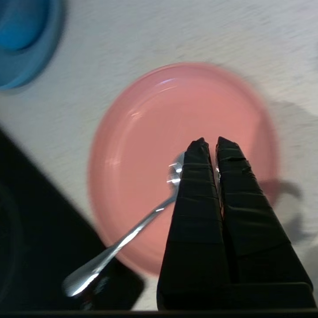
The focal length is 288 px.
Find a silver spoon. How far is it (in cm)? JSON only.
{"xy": [122, 240], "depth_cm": 29.6}
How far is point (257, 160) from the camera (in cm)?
25.7
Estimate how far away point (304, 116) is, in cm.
24.9
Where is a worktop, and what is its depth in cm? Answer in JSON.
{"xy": [298, 26], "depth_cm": 26.4}
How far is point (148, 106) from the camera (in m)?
0.31
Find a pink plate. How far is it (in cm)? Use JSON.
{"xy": [149, 132], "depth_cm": 31.0}
